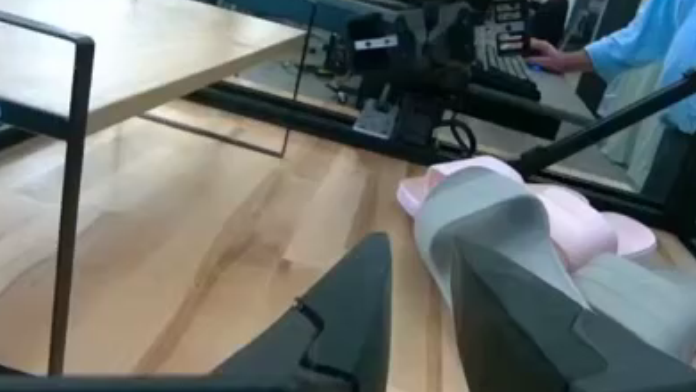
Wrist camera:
<question>For the log: distance between the spot at pixel (410, 189) and the spot at pixel (330, 310)? Measure in centimetres. Reply in plain English.</question>
<answer>From the spot at pixel (410, 189) to the spot at pixel (330, 310) it is 54.4 centimeters.</answer>
<question>The spot at pixel (410, 189) is it farther from camera than the spot at pixel (82, 152)?</question>
<answer>Yes.</answer>
<question>How long would a straight line from the spot at pixel (38, 91) to the spot at pixel (113, 346) be? Measure in centimetres. Reply in plain English.</question>
<answer>The straight-line distance between the spot at pixel (38, 91) and the spot at pixel (113, 346) is 15.6 centimeters.</answer>
<question>Which is the closer of the two, the spot at pixel (113, 346) or the spot at pixel (501, 106)? Reply in plain English.</question>
<answer>Of the spot at pixel (113, 346) and the spot at pixel (501, 106), nearest the camera position is the spot at pixel (113, 346).</answer>
